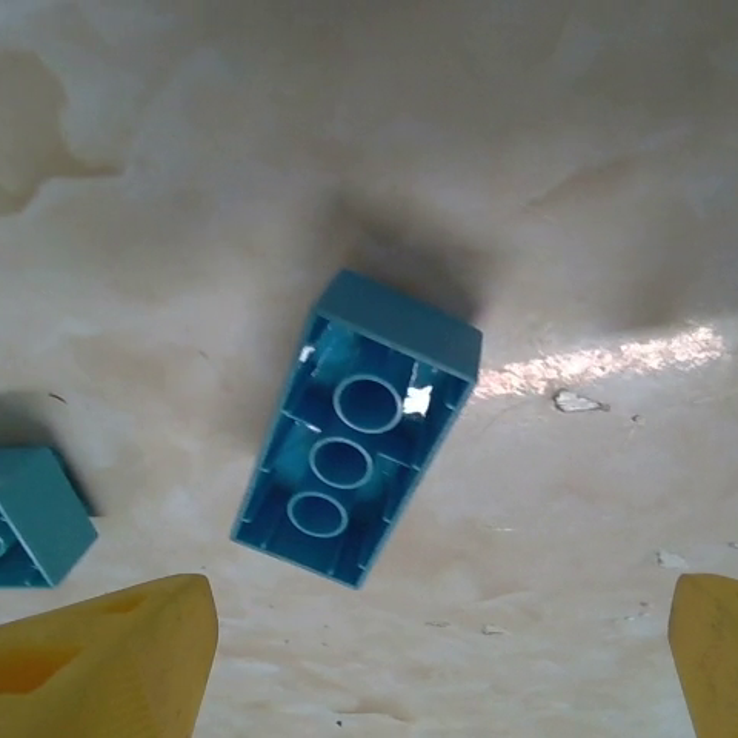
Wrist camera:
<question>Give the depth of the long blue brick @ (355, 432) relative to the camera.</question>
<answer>It's roughly 4.7 in from the lens.</answer>
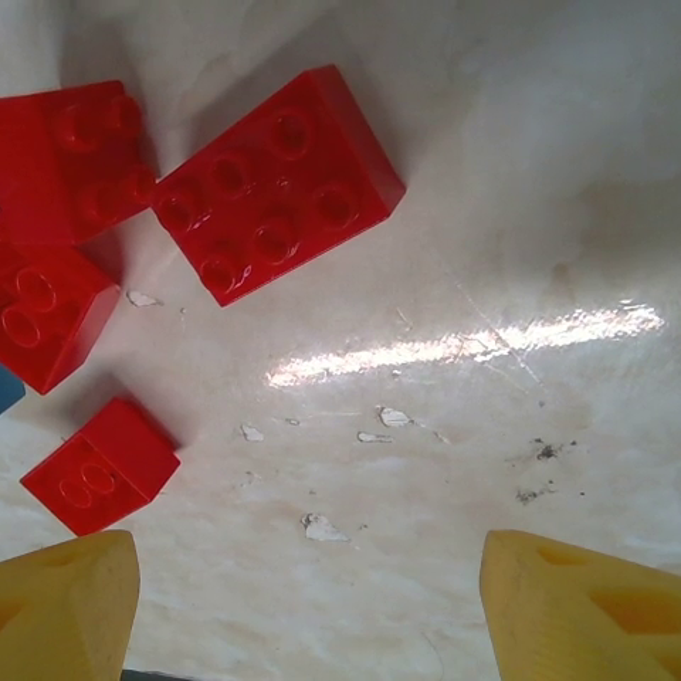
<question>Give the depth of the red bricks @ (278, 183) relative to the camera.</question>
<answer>It's roughly 4.5 in from the lens.</answer>
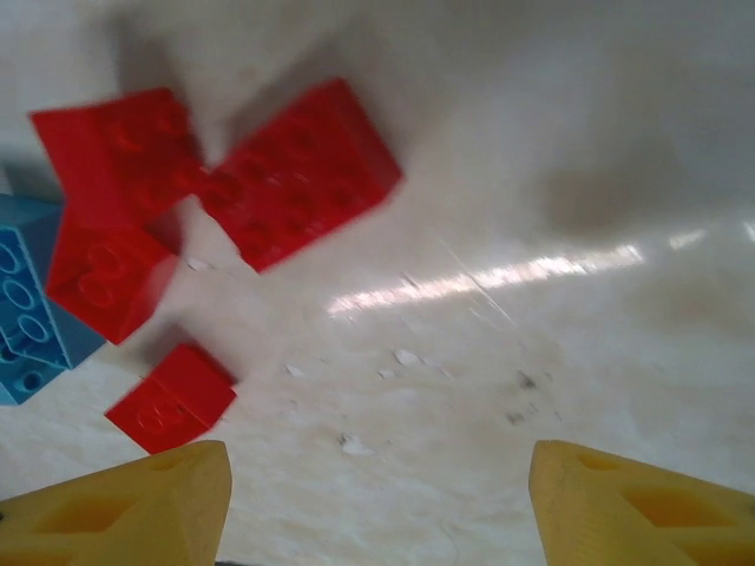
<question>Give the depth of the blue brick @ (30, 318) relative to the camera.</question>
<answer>It's roughly 7.0 in from the lens.</answer>
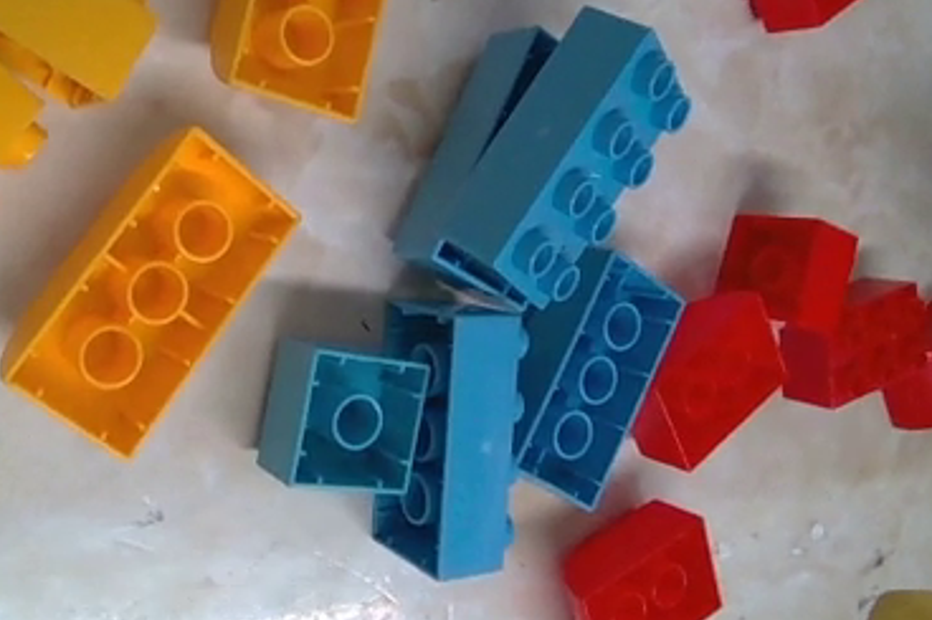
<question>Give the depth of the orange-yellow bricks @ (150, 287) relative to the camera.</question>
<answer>It's roughly 8.3 in from the lens.</answer>
